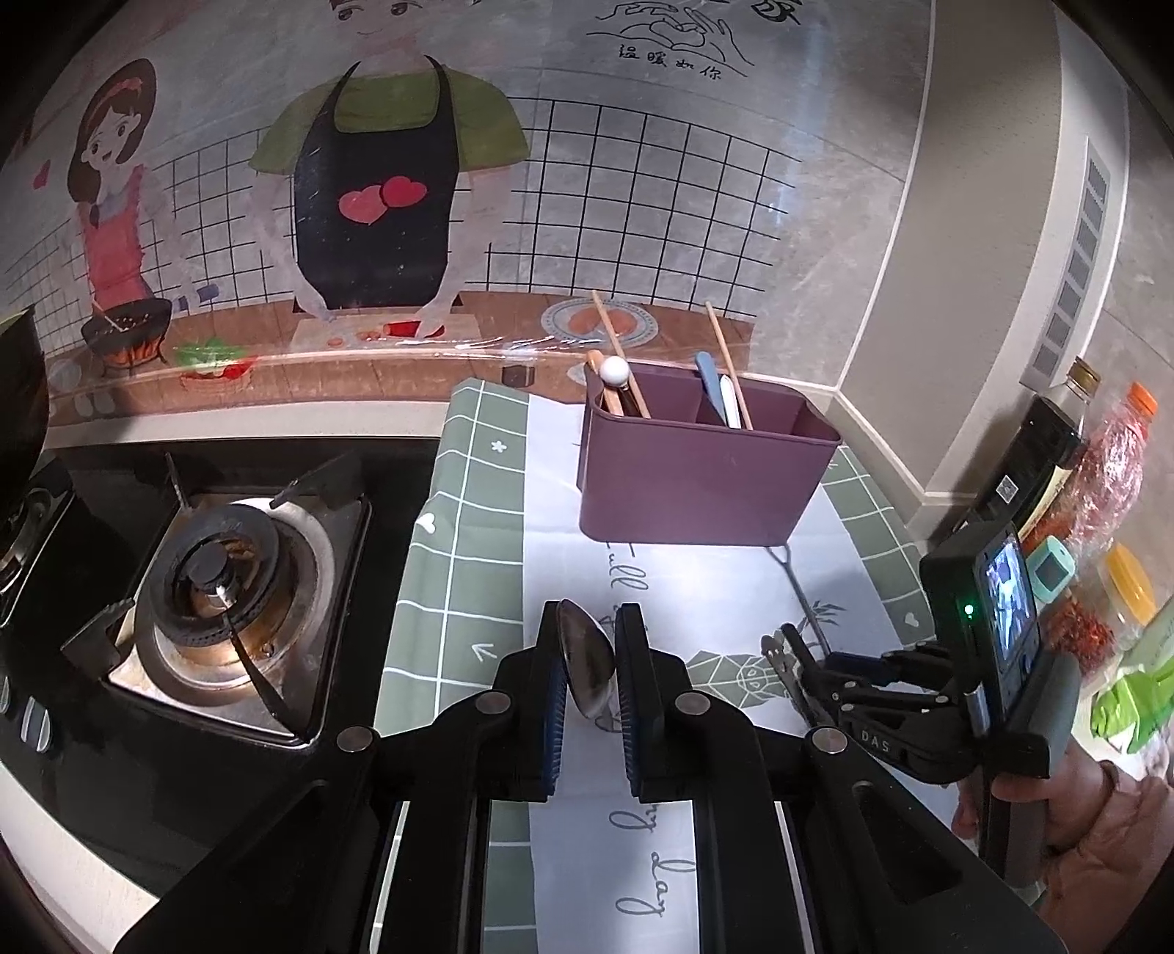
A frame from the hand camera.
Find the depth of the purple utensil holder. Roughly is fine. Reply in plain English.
Its depth is about 12 inches.

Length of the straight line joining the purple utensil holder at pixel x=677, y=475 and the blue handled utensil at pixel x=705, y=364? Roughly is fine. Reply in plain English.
Roughly 4 inches.

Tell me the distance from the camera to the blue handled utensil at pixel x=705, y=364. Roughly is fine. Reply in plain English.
13 inches from the camera.

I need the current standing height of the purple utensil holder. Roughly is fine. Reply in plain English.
I'd say 4 inches.

